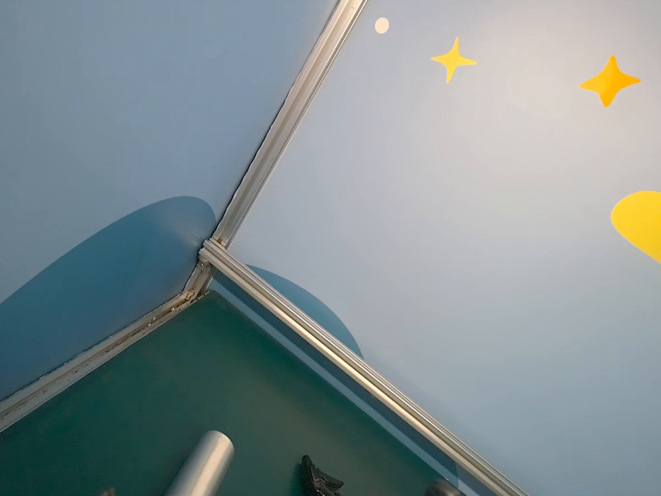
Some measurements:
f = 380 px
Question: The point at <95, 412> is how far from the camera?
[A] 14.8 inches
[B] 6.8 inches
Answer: [A]

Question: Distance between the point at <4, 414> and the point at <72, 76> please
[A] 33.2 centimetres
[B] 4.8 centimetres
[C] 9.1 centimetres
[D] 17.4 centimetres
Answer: [A]

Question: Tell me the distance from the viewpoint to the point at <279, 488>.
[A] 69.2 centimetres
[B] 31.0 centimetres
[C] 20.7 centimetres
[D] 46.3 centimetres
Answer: [D]

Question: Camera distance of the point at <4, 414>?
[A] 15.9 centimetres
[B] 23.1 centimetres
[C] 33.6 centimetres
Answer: [C]

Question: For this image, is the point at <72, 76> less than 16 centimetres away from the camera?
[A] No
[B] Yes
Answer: [A]

